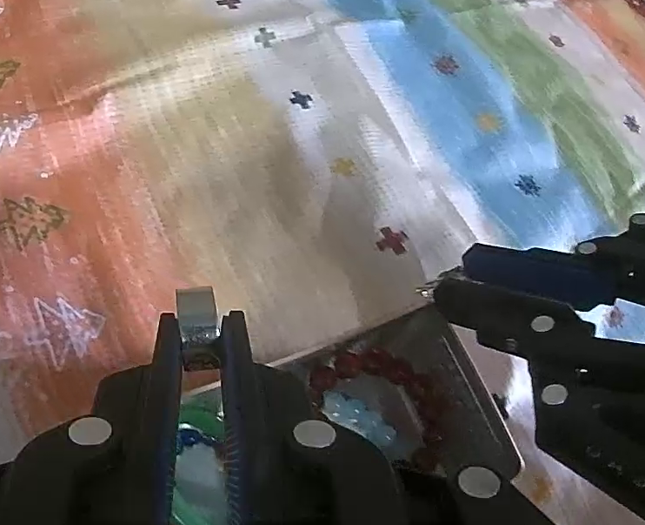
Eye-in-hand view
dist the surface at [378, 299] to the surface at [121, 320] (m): 0.140
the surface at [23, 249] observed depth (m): 0.252
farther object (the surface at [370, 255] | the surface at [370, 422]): surface at [370, 255]
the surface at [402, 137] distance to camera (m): 0.360
